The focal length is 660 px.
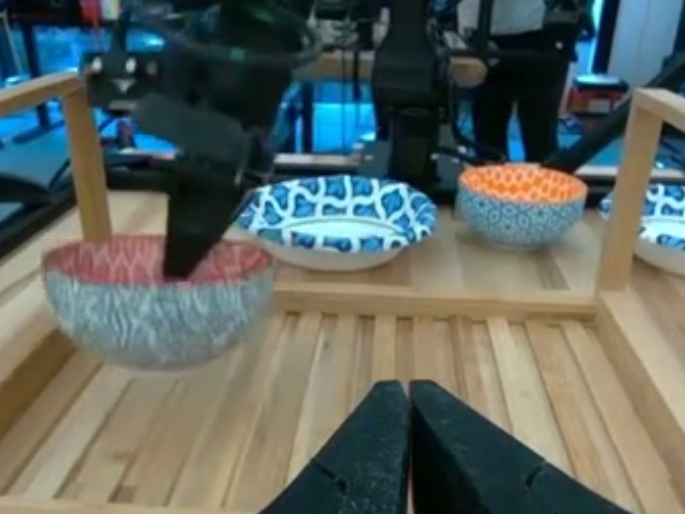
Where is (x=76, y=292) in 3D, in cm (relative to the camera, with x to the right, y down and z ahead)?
(-13.4, 1.8, 33.0)

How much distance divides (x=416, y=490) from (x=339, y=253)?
0.448 m

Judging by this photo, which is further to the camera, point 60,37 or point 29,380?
point 60,37

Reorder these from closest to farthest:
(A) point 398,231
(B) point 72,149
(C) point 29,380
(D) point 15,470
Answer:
(D) point 15,470
(C) point 29,380
(B) point 72,149
(A) point 398,231

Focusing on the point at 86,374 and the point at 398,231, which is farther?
the point at 398,231

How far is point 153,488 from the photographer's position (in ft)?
1.048

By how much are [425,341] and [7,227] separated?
41.9 cm

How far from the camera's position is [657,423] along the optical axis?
0.362m

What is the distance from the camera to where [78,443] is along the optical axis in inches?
13.84

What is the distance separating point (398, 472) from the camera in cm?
7.1

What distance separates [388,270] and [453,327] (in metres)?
0.107

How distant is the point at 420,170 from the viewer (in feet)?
2.389

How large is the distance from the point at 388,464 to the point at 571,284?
506 millimetres

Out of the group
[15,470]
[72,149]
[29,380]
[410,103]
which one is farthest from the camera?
[410,103]

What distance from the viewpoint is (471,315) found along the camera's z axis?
493mm

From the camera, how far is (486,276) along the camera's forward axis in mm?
560

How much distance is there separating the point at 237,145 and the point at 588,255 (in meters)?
0.386

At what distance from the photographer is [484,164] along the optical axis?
0.741 meters

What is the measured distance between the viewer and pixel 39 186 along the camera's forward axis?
674 mm

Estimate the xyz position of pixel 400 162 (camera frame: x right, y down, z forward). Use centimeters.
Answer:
(6.4, -10.3, 73.2)

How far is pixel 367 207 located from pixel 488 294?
183 millimetres

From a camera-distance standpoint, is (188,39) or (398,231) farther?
(398,231)

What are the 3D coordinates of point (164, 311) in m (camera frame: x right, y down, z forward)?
(-0.089, 0.027, 0.329)
